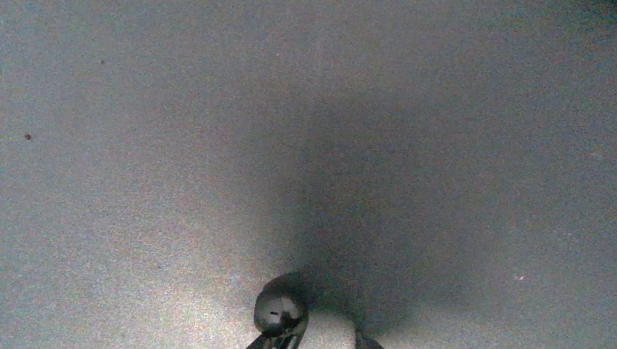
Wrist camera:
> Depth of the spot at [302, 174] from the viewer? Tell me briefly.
Close to 107 mm.
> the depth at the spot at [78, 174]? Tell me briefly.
113 mm, roughly.
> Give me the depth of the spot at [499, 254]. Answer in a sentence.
That's 103 mm.
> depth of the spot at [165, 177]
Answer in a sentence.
The depth is 111 mm.
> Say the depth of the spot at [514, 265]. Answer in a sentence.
Its depth is about 103 mm.
